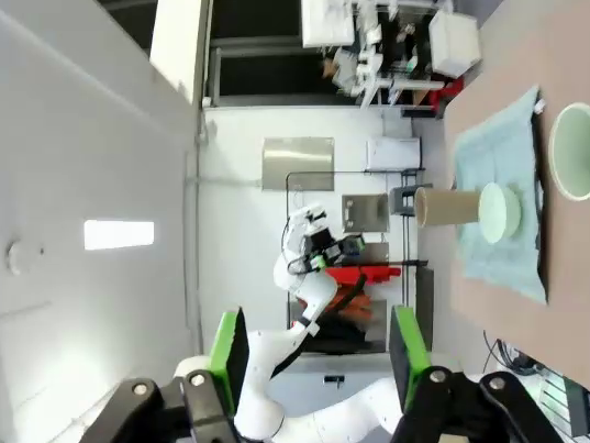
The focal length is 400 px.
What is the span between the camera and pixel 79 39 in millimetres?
2107

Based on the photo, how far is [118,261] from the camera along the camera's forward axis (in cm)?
266.9

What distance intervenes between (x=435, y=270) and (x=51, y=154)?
3.462m

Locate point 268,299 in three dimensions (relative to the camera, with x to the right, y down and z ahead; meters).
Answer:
(-0.295, 0.863, 4.357)

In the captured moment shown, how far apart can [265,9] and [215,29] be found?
63.6cm

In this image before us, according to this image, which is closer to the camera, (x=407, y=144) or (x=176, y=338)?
(x=176, y=338)

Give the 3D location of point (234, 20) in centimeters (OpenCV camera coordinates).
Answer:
(-74.1, -238.9, 431.2)

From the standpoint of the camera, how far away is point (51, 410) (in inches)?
67.22

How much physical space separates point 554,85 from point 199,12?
4241 mm

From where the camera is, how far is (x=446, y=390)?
0.309 feet

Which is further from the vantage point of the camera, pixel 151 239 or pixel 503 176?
pixel 151 239

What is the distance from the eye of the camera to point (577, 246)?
492mm

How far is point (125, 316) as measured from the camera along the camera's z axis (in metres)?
2.717

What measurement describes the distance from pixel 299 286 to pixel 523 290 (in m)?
0.586

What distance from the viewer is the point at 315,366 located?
419.9 cm

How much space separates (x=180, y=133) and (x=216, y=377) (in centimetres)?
413.8

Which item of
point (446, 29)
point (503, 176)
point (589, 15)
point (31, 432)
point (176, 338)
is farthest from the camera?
point (176, 338)

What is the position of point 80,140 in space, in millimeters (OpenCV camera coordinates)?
(-1358, -506, 2241)

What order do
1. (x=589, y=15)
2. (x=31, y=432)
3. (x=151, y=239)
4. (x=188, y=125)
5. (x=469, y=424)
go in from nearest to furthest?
(x=469, y=424) → (x=589, y=15) → (x=31, y=432) → (x=151, y=239) → (x=188, y=125)

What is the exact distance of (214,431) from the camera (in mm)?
85

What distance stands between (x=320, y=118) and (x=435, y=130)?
4.529 feet

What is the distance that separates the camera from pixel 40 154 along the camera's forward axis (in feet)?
6.049

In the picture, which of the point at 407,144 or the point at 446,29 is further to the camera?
the point at 407,144
